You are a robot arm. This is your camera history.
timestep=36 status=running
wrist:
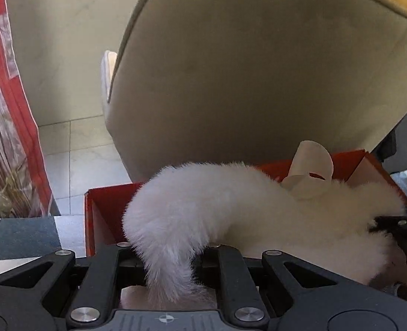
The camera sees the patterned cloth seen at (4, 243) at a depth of 28.7 cm.
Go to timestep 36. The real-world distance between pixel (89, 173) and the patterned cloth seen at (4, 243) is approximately 93.4 cm.
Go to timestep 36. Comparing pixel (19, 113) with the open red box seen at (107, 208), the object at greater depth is pixel (19, 113).
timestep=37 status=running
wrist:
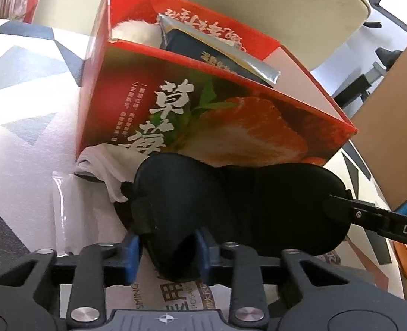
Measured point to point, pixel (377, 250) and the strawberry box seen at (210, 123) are 39.9 cm apart.
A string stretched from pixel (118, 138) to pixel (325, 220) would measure 19.8 cm.
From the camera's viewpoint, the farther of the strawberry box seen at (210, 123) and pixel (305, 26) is pixel (305, 26).
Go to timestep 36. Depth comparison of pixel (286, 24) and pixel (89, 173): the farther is pixel (89, 173).
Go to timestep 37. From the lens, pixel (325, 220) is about 23.3 cm away.
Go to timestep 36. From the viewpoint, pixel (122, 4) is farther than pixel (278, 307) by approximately 107.2 cm.
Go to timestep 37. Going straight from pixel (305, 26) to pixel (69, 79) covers 41.4 cm.
